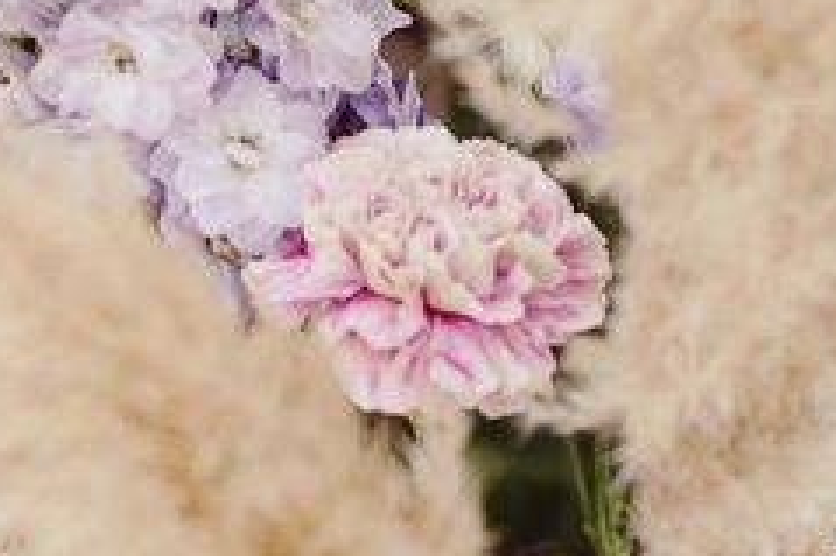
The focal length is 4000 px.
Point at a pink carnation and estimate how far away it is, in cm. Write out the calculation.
Position in the image: (435, 271)
Edges: (285, 239), (603, 305)
Span in pixels = √((603 − 285)² + (305 − 239)²) = 325 px
Real span ≈ 6.2 cm
Distance from the camera = focal length × real span ÷ span in pixels = 4000 × 6.2 ÷ 325 = 76.3 cm
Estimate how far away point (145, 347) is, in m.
0.63
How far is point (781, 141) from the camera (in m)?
0.65
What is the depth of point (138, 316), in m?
0.63
